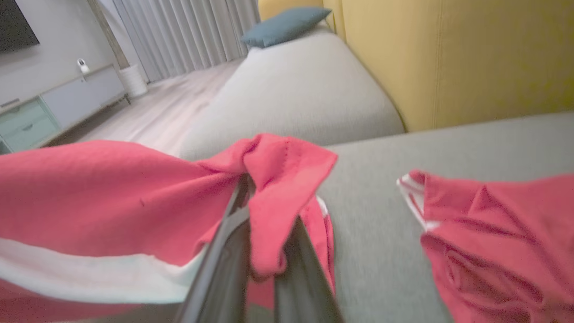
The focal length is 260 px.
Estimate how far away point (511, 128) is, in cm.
35.1
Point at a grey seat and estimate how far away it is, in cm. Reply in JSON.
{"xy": [532, 147], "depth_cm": 29.7}
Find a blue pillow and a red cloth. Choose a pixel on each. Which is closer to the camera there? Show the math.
Blue pillow: pixel (278, 30), depth ≈ 153.2 cm
Red cloth: pixel (509, 247), depth ≈ 16.5 cm
Compare the depths: 16.5 < 153.2
Closer to the camera: red cloth
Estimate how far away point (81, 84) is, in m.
2.430
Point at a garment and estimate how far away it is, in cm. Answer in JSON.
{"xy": [70, 227], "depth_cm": 11.8}
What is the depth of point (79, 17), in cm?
287.2
